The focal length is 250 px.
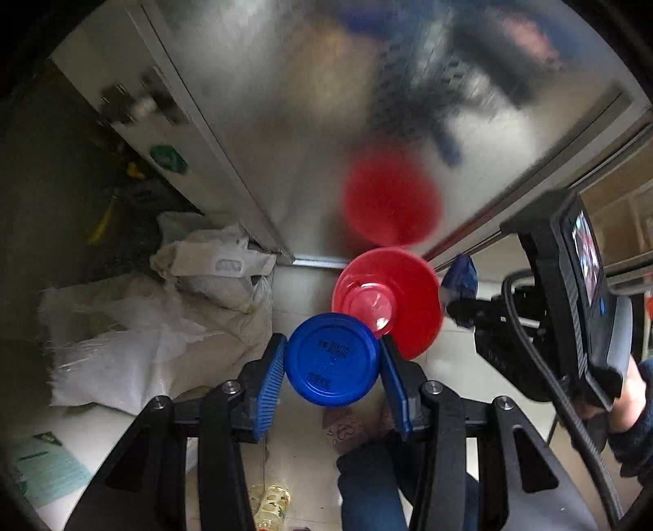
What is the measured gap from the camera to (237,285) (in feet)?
1.676

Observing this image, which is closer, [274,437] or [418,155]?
[418,155]

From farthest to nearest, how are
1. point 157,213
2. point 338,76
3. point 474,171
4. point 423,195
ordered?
point 157,213
point 423,195
point 474,171
point 338,76

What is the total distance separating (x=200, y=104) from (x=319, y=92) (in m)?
0.096

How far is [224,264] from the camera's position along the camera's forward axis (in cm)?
45.5

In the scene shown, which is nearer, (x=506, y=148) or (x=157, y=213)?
(x=506, y=148)

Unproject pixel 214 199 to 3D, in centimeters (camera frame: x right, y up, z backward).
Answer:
(-16.3, 10.6, -31.4)

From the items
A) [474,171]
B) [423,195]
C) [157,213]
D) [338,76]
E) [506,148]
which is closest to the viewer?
[338,76]

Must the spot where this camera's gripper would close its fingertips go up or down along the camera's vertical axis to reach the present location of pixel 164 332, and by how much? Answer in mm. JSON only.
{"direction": "down", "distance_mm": 46}

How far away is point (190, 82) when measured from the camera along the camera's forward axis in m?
0.119

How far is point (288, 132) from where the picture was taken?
0.190 metres

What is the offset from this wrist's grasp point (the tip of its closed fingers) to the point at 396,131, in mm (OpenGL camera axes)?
(56, 154, -48)

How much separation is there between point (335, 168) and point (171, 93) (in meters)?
0.179

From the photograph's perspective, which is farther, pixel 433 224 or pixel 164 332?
pixel 433 224

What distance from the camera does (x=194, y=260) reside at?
394 millimetres

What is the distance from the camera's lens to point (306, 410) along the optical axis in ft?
2.170

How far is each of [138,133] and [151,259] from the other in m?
0.237

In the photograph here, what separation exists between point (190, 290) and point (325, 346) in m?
0.462

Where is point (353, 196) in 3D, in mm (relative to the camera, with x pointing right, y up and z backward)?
(30, 99, -307)

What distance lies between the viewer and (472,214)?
0.303 meters

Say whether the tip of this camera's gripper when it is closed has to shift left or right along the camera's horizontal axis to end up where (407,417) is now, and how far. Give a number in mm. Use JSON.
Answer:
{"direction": "right", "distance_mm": 25}

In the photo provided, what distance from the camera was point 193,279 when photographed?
1.449ft

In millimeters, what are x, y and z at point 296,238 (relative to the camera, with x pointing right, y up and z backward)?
(-68, 72, -497)

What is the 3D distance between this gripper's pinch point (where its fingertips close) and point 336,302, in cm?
34.3

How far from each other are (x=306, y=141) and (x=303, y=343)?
179 millimetres

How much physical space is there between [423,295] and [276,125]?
47.0 cm

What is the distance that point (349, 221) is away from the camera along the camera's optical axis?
15.33 inches
